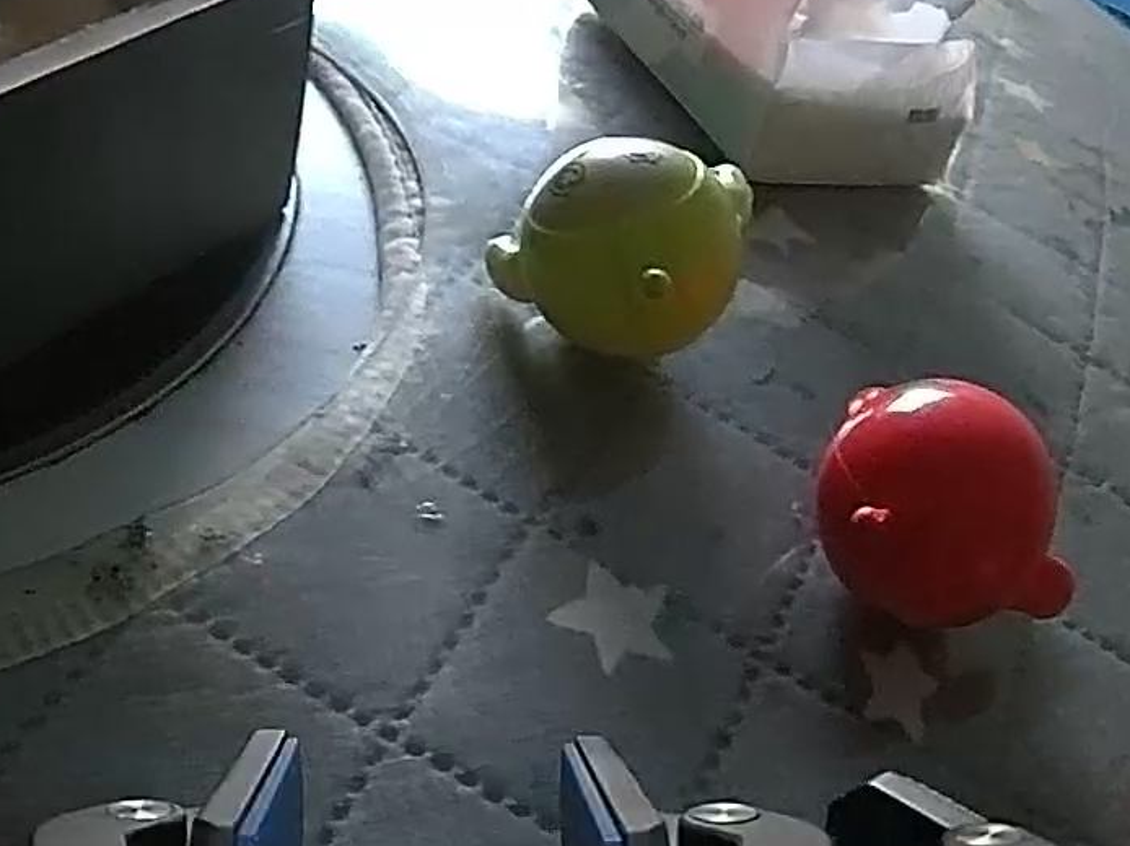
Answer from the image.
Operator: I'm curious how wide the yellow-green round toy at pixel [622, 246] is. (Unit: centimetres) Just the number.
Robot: 4.7
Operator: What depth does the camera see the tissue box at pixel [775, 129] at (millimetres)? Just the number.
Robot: 327
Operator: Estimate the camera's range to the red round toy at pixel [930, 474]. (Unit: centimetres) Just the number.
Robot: 20.8
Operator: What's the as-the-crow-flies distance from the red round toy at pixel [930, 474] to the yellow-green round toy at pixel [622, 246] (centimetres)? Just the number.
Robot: 7.8
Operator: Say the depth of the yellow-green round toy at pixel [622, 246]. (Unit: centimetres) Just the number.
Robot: 24.2
